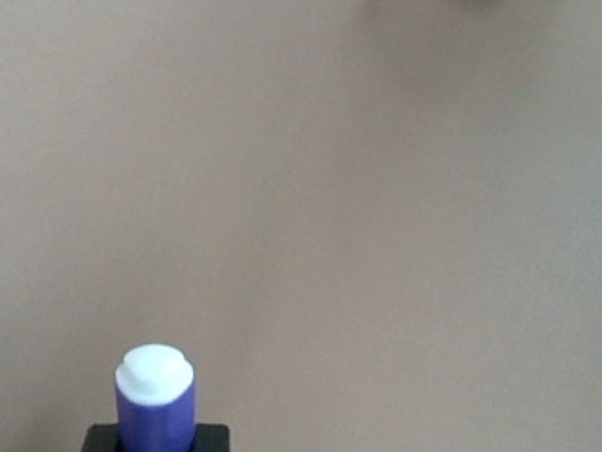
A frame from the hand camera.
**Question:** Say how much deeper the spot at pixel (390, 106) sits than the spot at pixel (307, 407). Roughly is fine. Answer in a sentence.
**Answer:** Compared with the spot at pixel (307, 407), the spot at pixel (390, 106) is farther from the lens by 7cm.

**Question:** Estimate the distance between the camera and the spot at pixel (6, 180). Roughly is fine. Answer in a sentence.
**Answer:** The picture puts the spot at pixel (6, 180) at a depth of 30cm.

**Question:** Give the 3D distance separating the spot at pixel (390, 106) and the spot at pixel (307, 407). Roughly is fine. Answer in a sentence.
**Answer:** Between the spot at pixel (390, 106) and the spot at pixel (307, 407), the distance is 18cm.

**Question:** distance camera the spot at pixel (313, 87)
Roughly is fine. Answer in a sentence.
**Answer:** Relative to the camera, the spot at pixel (313, 87) sits at a depth of 40cm.

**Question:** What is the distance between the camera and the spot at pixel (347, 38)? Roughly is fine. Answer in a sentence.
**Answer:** The estimated depth of the spot at pixel (347, 38) from the camera is 43cm.

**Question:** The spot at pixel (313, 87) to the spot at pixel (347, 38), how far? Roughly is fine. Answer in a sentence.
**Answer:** The spot at pixel (313, 87) and the spot at pixel (347, 38) are 4cm apart.

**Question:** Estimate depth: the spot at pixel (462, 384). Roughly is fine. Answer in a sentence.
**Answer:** Along the camera's viewing axis, the spot at pixel (462, 384) is 43cm out.

